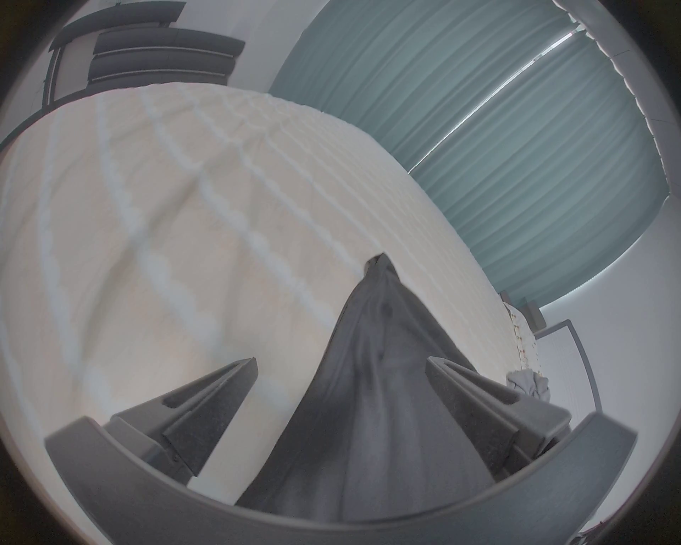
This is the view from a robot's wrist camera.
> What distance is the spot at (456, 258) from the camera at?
60.3 cm
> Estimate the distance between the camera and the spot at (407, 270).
29.8 cm
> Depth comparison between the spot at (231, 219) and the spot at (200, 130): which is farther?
the spot at (200, 130)
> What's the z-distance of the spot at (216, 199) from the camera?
14.5 cm
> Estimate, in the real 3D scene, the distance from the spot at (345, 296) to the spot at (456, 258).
59.7 cm
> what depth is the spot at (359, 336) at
16.6 cm
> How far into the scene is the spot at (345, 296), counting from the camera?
18.6 cm
